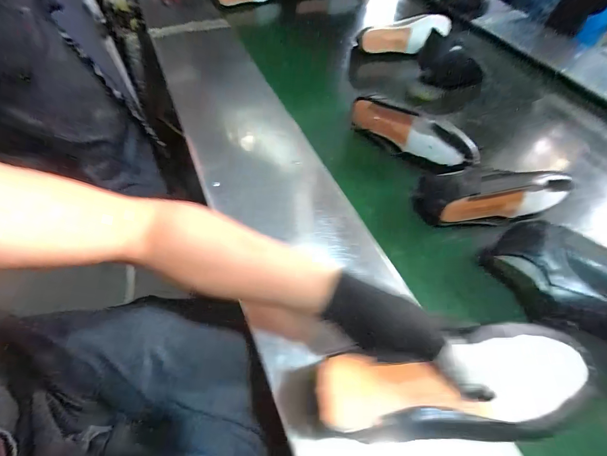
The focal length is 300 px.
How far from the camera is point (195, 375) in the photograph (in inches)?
16.78

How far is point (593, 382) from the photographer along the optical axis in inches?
10.20

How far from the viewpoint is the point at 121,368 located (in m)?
0.416

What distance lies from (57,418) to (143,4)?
1325 millimetres

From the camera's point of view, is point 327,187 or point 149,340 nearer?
point 149,340

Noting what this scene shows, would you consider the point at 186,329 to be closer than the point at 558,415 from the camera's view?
No

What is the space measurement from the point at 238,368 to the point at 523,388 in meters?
0.338

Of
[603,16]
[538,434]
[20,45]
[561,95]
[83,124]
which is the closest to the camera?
[538,434]

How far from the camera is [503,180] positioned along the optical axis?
0.505 metres

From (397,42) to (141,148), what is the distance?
78.9 centimetres

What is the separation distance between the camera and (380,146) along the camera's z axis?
646mm

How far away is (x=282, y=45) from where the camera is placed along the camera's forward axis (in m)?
1.097

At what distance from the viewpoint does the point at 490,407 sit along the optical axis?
9.04 inches

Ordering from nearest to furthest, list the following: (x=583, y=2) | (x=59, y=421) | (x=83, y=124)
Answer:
(x=59, y=421) → (x=83, y=124) → (x=583, y=2)

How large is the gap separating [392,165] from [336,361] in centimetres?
47.3

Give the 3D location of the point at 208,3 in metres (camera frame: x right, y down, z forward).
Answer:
(-0.344, -0.812, 1.089)

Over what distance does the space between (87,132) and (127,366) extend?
53.5cm

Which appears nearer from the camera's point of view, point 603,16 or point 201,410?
point 201,410

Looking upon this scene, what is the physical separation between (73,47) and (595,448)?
3.308 feet

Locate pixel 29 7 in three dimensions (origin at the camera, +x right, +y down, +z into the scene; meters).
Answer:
(-0.448, -0.359, 0.491)

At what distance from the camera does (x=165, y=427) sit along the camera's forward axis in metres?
0.407

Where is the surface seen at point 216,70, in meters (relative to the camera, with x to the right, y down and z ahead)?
(-0.290, -0.525, 1.004)

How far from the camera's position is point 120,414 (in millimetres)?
400
